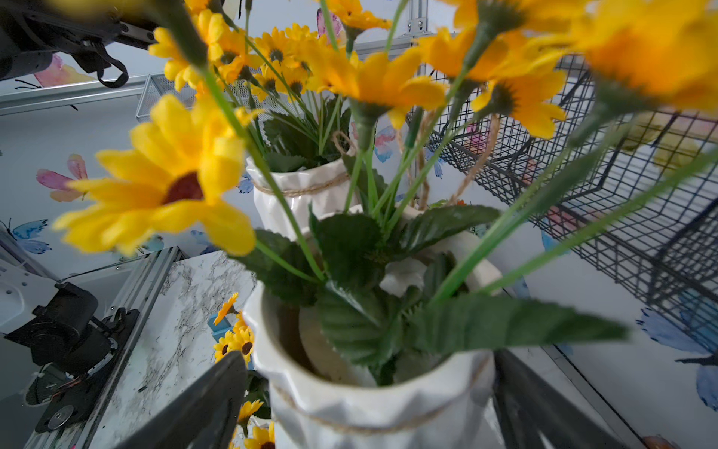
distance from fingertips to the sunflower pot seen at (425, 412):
35 millimetres.
